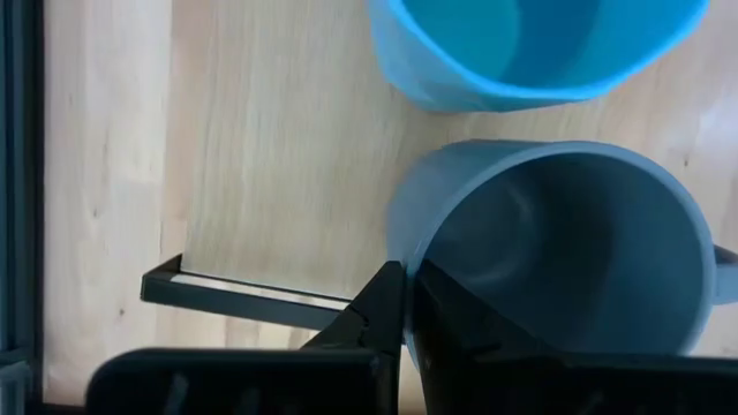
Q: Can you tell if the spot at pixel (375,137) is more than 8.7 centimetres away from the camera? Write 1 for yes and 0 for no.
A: 1
